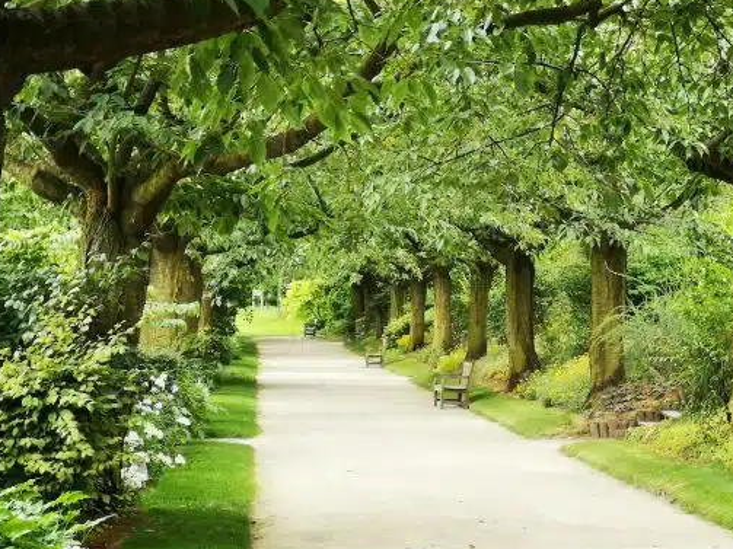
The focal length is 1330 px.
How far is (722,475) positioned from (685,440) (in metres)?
2.43

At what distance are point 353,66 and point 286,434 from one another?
47.7ft

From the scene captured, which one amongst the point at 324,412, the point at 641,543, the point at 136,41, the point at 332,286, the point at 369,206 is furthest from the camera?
the point at 332,286

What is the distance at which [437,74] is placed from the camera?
1132cm

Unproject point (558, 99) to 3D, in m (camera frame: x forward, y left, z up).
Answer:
(9.81, -1.43, 1.30)

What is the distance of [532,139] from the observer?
1383 cm

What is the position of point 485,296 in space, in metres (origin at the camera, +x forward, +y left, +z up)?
(38.25, -3.45, -0.63)

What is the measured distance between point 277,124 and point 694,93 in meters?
4.41

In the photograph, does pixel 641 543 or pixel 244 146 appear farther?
pixel 641 543

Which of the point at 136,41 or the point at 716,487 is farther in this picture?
the point at 716,487

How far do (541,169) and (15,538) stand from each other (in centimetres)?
829

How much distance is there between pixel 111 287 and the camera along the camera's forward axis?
12516 mm

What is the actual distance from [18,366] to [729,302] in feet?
40.8

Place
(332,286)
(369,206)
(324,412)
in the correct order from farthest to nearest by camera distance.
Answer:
(332,286), (324,412), (369,206)

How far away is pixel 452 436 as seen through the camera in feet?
77.0

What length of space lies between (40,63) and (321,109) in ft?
4.13

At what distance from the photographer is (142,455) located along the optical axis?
12.0m

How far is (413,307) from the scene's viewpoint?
5434 cm

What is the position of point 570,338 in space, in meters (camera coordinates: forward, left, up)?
(31.72, -4.90, -1.54)

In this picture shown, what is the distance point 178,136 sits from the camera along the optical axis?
1151cm

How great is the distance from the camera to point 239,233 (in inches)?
1202

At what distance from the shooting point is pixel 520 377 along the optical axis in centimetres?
3179

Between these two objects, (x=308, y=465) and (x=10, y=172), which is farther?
(x=308, y=465)
